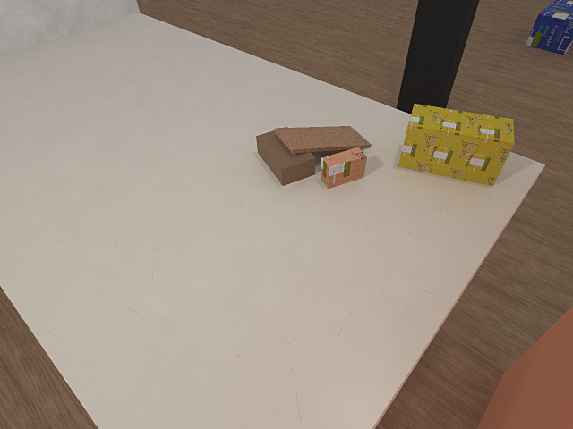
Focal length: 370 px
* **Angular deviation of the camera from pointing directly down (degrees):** 44
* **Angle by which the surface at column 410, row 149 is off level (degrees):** 90
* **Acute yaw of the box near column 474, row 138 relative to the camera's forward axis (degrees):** 67
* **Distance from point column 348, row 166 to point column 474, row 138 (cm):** 23.1
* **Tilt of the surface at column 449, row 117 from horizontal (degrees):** 0
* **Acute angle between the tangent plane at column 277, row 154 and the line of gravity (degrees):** 89
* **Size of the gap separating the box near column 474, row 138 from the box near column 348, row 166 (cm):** 8.2
